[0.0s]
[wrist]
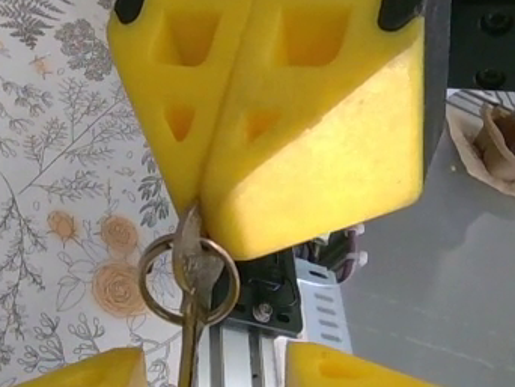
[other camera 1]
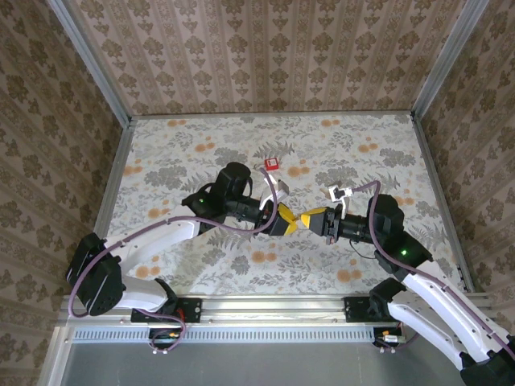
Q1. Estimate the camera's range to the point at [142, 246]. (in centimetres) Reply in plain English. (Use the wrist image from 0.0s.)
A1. Looks like 39.5 cm.

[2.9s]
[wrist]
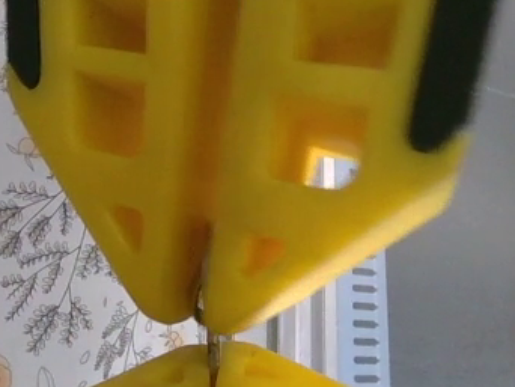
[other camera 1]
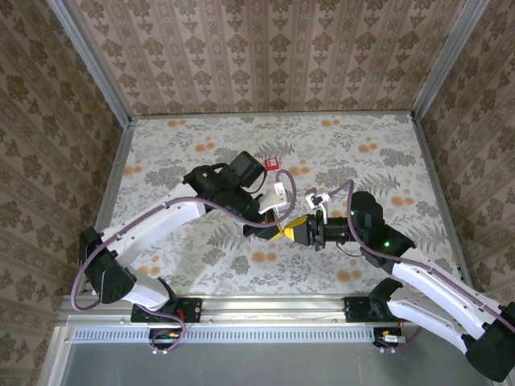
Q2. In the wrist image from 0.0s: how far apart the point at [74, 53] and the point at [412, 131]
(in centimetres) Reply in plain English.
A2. Straight line: 43.6 cm.

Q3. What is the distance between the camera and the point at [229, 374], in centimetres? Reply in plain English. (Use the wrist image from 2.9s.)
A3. Approximately 8.1 cm.

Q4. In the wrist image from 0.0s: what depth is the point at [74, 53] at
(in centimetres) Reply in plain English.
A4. Maybe 47.1 cm.

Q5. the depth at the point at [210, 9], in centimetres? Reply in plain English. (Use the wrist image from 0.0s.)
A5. 8.9 cm or so.

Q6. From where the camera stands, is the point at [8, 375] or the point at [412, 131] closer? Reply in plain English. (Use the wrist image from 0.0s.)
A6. The closer one is the point at [412, 131].

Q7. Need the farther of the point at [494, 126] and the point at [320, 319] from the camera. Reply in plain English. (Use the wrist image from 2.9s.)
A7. The point at [494, 126] is the farther one.

